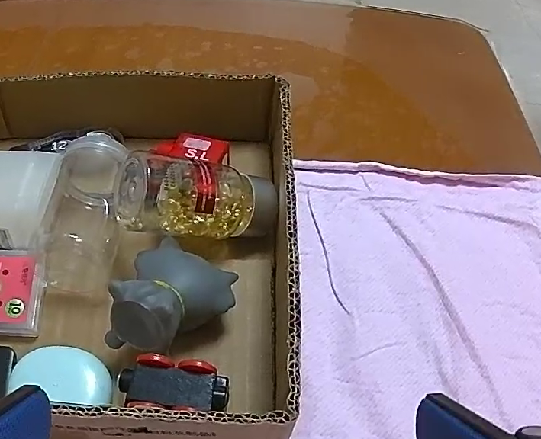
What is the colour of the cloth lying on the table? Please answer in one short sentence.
The cloth is light pink.
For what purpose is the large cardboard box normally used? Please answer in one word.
Storage
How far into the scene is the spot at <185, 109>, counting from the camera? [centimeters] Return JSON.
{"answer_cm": 41.3}
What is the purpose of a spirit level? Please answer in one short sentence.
A spirit level is used to check whether a surface is horizontal or vertical.
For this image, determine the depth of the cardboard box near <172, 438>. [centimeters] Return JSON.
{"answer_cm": 25.1}
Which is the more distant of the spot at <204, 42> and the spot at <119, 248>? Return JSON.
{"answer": "spot at <204, 42>"}
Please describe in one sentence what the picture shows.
The picture shows an open cardboard box holding assorted small items, including a grey animal figure and clear containers, beside a pink cloth on a brown table.
